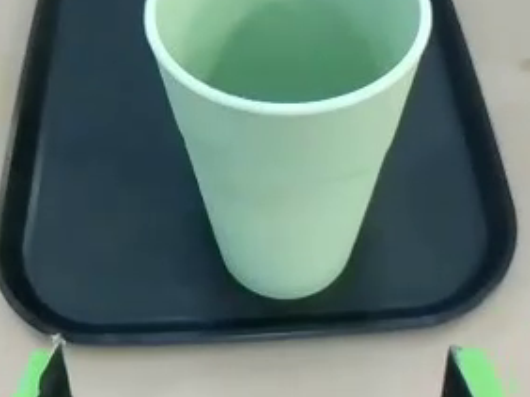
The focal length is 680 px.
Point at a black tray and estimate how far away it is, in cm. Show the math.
Pixel: (91, 174)
Opposite edges: (15, 127), (482, 98)
Size in pixels = √((482 − 15)² + (127 − 98)²) = 468 px
Actual size ≈ 26.3 cm
Depth = focal length × actual size / size in pixels = 680 × 26.3 / 468 = 38.2 cm
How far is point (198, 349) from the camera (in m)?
0.309
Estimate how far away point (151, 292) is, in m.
0.323
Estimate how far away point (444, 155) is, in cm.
35.6
